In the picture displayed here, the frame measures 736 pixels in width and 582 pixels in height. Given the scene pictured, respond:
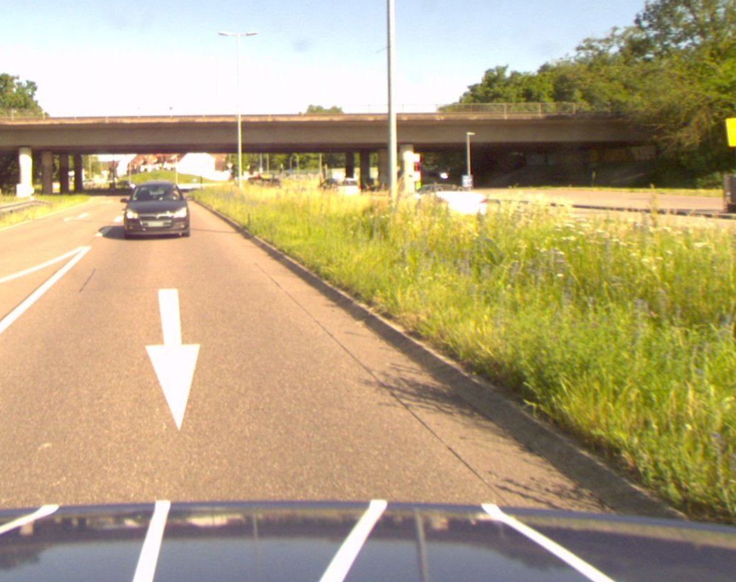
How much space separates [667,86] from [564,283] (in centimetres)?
5199

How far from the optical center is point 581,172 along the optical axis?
74.0 meters

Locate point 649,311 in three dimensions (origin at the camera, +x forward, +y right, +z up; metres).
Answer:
(6.15, 2.07, -0.10)

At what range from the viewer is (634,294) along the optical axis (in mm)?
6651

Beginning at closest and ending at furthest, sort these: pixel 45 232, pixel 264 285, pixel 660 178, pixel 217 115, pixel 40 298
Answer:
pixel 40 298 → pixel 264 285 → pixel 45 232 → pixel 217 115 → pixel 660 178

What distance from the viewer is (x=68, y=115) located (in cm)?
4831

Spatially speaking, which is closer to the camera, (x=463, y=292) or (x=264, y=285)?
(x=463, y=292)

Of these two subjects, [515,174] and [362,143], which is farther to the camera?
[515,174]

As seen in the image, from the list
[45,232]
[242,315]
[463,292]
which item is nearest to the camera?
[463,292]

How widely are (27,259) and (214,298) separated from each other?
6355 millimetres

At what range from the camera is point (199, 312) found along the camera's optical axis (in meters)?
7.87

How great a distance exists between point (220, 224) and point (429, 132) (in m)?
40.0

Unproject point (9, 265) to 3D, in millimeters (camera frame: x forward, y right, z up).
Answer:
(11643, -7212, 338)

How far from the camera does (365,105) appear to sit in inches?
2124

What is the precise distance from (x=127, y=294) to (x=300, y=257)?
3.32 meters

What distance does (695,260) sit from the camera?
6916mm

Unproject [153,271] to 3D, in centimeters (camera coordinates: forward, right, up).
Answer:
(1100, -383, 26)

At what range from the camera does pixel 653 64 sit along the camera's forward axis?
56562 millimetres

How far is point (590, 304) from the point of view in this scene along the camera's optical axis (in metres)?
6.79

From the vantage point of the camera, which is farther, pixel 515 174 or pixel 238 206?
pixel 515 174

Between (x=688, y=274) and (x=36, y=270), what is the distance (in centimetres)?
971

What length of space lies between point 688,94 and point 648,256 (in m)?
50.4

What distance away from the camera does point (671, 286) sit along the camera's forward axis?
248 inches
